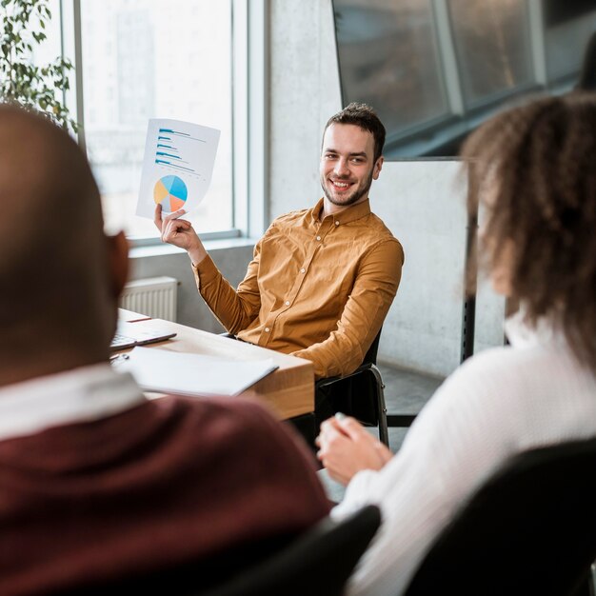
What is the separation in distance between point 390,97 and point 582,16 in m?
1.03

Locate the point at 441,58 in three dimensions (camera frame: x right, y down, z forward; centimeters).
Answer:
(66, -110, 362)

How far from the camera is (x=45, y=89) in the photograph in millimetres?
3561

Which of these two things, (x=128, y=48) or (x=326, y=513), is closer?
(x=326, y=513)

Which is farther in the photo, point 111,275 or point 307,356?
point 307,356

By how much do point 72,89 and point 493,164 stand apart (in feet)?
12.4

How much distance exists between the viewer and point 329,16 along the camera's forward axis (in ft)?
15.4

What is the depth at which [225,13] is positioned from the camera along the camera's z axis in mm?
5125

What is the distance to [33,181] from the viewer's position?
591mm

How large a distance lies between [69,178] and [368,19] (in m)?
3.60

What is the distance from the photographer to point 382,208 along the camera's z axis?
4605mm

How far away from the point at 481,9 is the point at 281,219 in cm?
139

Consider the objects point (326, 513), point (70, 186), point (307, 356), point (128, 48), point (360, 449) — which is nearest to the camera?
point (70, 186)

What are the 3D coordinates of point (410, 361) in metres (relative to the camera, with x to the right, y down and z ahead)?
(0.66, 0.37, 4.59)

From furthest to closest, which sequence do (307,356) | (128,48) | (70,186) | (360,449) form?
(128,48), (307,356), (360,449), (70,186)

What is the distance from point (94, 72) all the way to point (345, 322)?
2.85 metres

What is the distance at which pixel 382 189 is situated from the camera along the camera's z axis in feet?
15.0

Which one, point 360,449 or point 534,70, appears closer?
point 360,449

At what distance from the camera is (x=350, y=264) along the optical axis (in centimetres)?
248

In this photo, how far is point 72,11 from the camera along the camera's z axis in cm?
425

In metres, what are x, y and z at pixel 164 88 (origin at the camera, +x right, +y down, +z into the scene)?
(-0.83, -1.30, 4.88)

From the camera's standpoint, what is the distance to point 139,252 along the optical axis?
15.3 ft

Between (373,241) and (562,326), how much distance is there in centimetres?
157
